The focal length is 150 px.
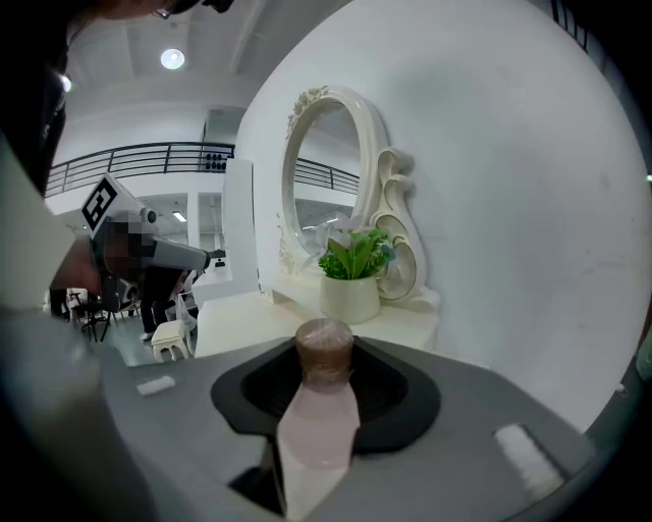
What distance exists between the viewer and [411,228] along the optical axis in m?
0.270

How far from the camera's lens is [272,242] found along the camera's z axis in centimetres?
97.0

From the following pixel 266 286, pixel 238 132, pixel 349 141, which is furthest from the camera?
pixel 238 132

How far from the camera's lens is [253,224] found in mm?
1339

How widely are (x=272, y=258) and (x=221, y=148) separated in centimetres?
385.5

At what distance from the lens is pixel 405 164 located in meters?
0.266

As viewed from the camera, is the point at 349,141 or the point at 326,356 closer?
the point at 326,356

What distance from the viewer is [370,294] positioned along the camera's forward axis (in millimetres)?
265

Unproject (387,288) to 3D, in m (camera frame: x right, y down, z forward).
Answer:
(0.132, 0.058, 0.310)

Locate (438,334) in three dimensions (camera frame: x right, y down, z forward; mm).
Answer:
(233, 153, 257)

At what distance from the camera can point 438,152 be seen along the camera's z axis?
8.58 inches

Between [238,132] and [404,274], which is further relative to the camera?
[238,132]

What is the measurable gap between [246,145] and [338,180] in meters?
2.055

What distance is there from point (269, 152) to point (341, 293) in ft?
3.654

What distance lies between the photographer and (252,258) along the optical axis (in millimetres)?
1350

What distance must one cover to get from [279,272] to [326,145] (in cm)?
60.5

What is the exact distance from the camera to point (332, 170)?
46.4 cm
